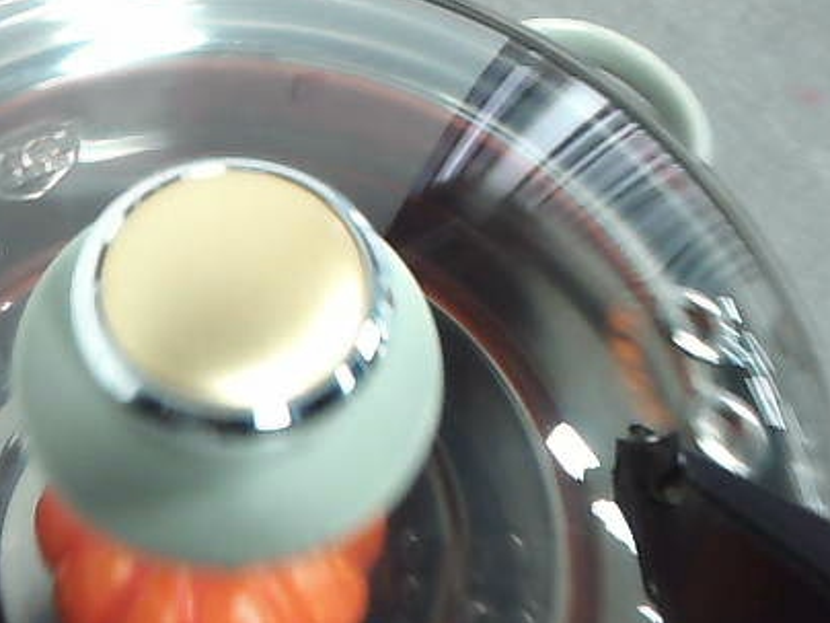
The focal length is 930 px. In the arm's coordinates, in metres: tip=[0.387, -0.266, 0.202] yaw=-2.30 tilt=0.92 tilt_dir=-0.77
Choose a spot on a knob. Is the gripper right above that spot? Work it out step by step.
Knob: pixel (229, 336)
Going straight down, the gripper lands at: (301, 495)
Gap right in the picture ≈ -0.011 m
Gap up in the picture ≈ 0.017 m
Picture right, in the arm's axes = (cos(yaw), sin(yaw)) = (cos(-2.30), sin(-2.30)) = (-0.666, -0.746)
Picture up, in the arm's axes = (-sin(yaw), cos(yaw)) = (0.746, -0.666)
Move = gap right · picture right + gap up · picture up = -0.011 · (-0.666, -0.746) + 0.017 · (0.746, -0.666) = (0.020, -0.003) m
Target = tip + move = (0.387, -0.266) + (0.020, -0.003) = (0.407, -0.269) m
Distance to move = √(0.020² + (-0.003)²) = 0.02022 m
Lined up (within 0.02 m)? 0.02022 ≥ 0.02, so no
